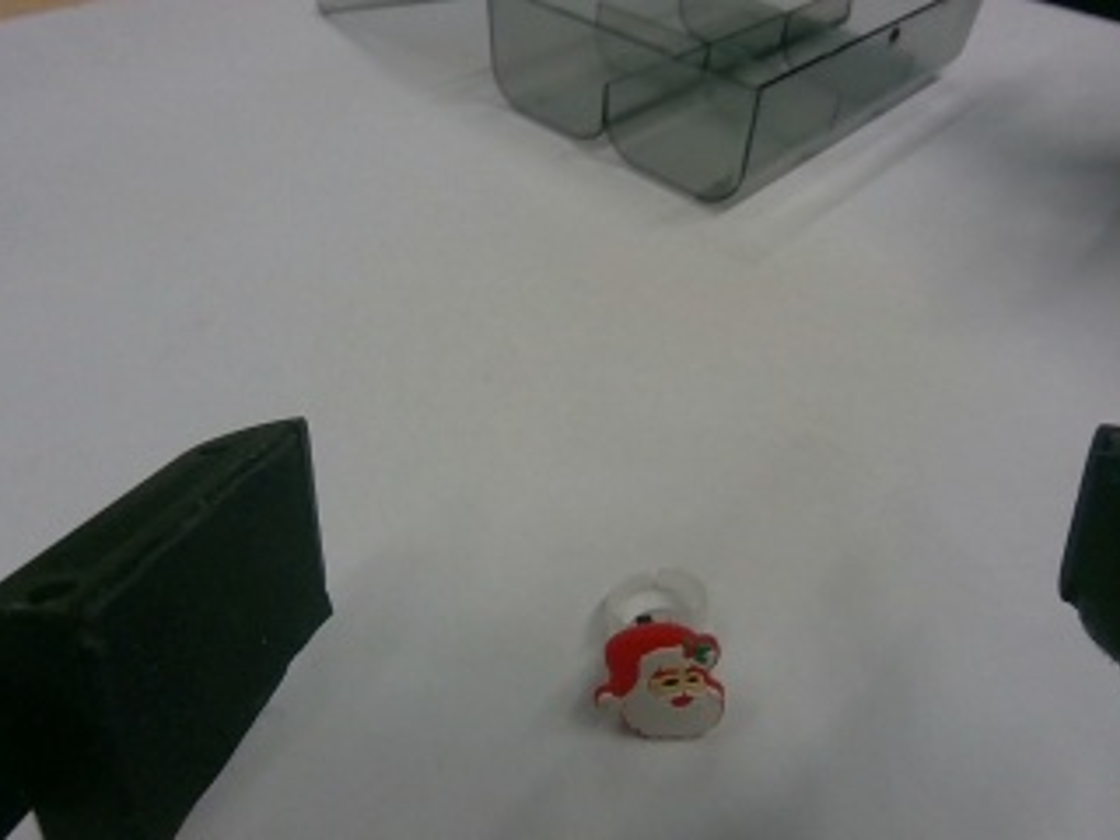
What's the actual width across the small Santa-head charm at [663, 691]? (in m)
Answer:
roughly 0.02 meters
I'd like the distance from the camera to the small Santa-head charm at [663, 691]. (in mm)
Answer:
roughly 132 millimeters
